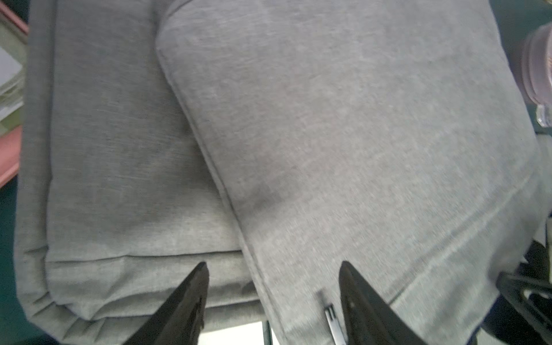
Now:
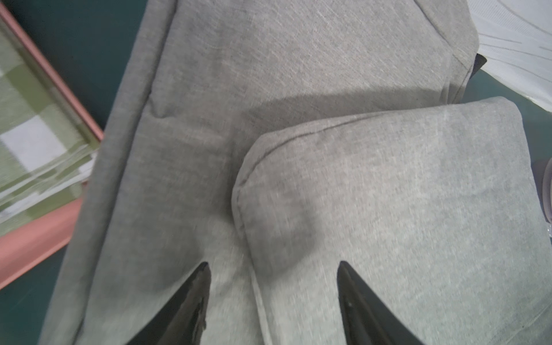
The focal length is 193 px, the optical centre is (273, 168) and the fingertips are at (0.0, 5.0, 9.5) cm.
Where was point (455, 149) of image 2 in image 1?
[399, 14]
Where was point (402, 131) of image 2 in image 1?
out of view
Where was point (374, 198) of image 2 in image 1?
[305, 54]
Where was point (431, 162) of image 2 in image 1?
[372, 27]
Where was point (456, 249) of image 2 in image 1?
[418, 114]
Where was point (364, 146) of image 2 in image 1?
[285, 1]
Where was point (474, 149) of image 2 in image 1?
[422, 13]
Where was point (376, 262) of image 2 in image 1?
[321, 118]
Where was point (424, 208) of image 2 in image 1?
[371, 73]
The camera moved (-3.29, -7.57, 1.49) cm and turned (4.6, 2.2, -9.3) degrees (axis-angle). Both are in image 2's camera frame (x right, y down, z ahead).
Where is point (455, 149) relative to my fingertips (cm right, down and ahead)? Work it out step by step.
In image 1: (399, 14)
Lens distortion: small, but non-square pixels can throw off triangulation
Estimated depth ≈ 15.2 cm
Right of the camera = (x − centre x) × depth ÷ focal length = (455 − 273) × 15.2 ÷ 193 = 14.3 cm
Down from the camera = (y − centre y) × depth ÷ focal length = (149 − 168) × 15.2 ÷ 193 = -1.5 cm
Offset = (right, down, depth) − fingertips = (14.3, -1.5, 15.2) − (0.0, 5.0, 9.5) = (14.3, -6.5, 5.7) cm
Would closing now pinch that exact spot? no
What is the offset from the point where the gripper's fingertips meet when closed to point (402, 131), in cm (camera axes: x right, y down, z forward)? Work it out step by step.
In image 1: out of view, so can't triangulate
Estimated depth ≈ 13.0 cm
Right of the camera ≈ 8.7 cm
Down from the camera ≈ -2.3 cm
Offset = (right, down, depth) − fingertips = (8.7, -2.3, 13.0) − (0.0, 5.0, 9.5) = (8.7, -7.3, 3.5) cm
Would closing now pinch that exact spot? no
